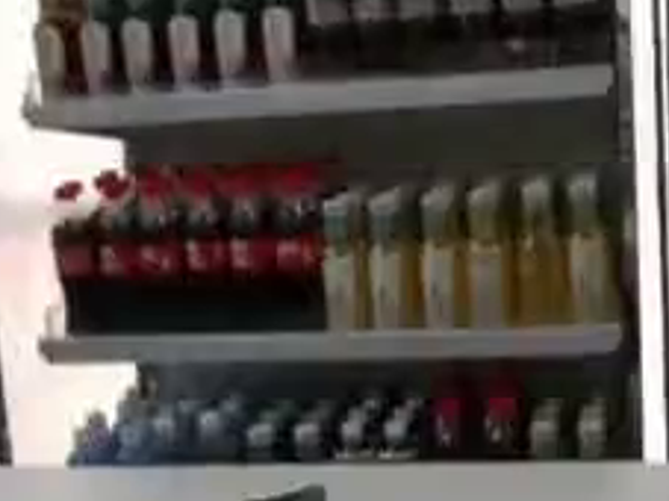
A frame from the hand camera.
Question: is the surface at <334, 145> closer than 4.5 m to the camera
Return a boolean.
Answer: True

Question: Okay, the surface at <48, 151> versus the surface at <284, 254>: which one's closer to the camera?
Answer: The surface at <284, 254>.

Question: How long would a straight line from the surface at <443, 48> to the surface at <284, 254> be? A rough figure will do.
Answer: 0.4 m.

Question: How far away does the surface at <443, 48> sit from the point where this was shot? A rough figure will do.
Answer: 1.4 m.

